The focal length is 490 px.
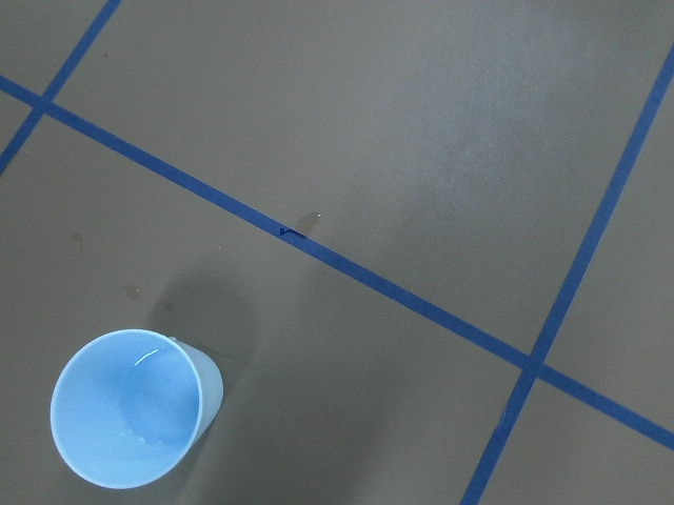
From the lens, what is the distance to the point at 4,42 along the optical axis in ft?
1.226

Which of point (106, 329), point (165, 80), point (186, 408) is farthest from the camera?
point (165, 80)

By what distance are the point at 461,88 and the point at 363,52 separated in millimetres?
77

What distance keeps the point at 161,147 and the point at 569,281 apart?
0.301m

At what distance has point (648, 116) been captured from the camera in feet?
1.137

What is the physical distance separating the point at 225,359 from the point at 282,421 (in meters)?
0.056

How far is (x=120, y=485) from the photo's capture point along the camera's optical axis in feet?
0.771

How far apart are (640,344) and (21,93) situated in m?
0.476

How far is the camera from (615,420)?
311 millimetres

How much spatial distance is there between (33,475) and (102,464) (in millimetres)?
107

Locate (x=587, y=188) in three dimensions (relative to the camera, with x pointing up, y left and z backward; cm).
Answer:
(4.3, -17.4, -33.8)

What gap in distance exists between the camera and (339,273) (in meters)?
0.333

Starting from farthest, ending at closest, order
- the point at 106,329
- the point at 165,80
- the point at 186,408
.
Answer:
the point at 165,80, the point at 106,329, the point at 186,408

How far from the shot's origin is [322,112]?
0.355 metres

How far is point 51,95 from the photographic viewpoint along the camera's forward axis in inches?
14.34

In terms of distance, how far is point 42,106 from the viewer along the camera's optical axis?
36.3 cm

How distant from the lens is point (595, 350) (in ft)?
1.045

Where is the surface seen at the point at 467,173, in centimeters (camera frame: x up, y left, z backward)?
(5.5, -9.2, -34.3)

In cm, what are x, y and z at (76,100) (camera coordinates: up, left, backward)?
(11.3, 19.5, -36.3)

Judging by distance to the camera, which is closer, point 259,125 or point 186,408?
point 186,408

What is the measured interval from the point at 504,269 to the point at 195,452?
238mm

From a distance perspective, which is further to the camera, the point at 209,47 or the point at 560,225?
the point at 209,47
